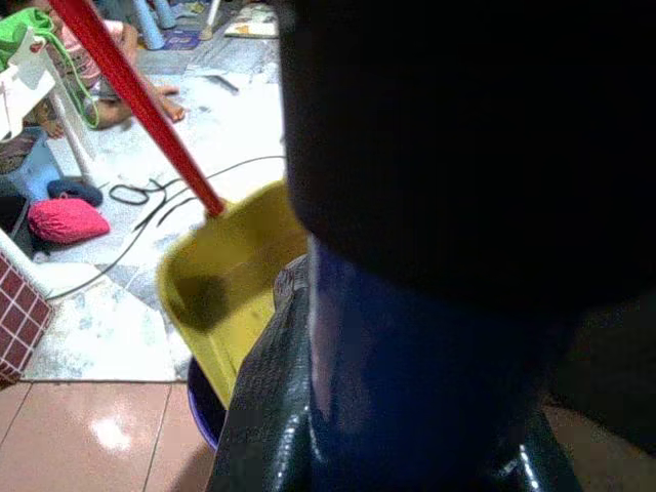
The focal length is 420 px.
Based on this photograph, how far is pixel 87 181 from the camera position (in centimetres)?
122.9

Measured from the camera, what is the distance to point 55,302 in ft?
3.216

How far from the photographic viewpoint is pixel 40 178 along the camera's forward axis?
1136 mm

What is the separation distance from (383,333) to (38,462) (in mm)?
991

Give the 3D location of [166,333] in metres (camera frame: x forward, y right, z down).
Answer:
(0.922, -0.357, 0.205)

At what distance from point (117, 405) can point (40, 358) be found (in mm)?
223

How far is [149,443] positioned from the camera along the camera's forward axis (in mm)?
789

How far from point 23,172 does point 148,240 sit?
35.8 cm

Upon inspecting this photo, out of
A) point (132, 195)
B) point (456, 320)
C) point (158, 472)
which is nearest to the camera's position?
point (456, 320)

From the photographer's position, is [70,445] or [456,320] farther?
[70,445]

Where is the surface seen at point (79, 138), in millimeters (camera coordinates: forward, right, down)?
(1149, -690, -289)

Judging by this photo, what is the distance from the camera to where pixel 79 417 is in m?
0.820

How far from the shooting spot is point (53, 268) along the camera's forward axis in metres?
1.051

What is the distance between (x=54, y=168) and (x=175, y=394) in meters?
0.801

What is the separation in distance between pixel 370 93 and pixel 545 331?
3.9cm

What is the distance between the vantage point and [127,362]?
0.883 m

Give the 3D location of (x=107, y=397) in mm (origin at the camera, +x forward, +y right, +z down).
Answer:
(841, -448, 317)

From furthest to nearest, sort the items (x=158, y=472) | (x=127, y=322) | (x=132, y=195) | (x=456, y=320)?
(x=132, y=195)
(x=127, y=322)
(x=158, y=472)
(x=456, y=320)

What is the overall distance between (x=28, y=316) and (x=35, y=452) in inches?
10.99

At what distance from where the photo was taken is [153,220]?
3.784ft

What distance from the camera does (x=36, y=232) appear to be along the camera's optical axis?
3.478 feet

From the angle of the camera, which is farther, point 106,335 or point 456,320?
point 106,335

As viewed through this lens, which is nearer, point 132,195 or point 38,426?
point 38,426
